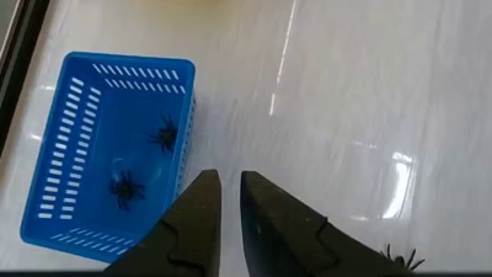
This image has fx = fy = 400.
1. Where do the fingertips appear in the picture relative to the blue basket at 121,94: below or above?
The fingertips appear below the blue basket at 121,94 in the picture.
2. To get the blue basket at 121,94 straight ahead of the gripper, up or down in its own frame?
Go down.
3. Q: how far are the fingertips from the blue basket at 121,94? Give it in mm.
About 270 mm.
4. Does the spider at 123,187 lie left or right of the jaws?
Left.
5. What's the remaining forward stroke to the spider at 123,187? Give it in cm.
20.6 cm in the pointing direction.
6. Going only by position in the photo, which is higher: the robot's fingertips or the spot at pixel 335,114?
In the photo, the spot at pixel 335,114 appears higher than the robot's fingertips.
